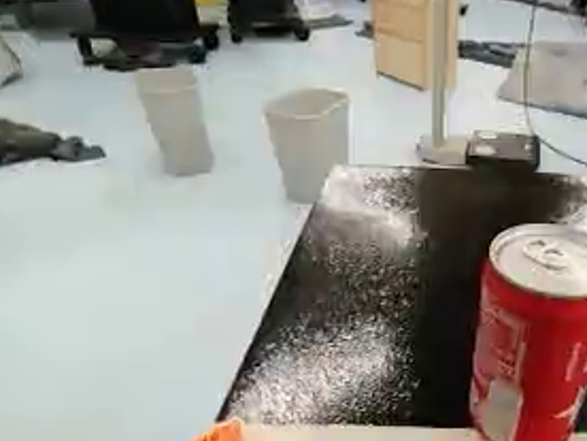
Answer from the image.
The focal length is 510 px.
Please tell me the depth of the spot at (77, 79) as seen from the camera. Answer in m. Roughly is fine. The camera is 4.14 m from the spot at (77, 79).
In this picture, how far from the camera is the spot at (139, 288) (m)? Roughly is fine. Roughly 1.86 m.
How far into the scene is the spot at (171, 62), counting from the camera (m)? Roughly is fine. It's 4.31 m away.
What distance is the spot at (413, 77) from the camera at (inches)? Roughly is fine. It's roughly 142 in from the lens.
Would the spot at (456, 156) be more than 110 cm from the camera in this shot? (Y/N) Y
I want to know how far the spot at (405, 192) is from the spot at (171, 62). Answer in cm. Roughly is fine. 406 cm or so.
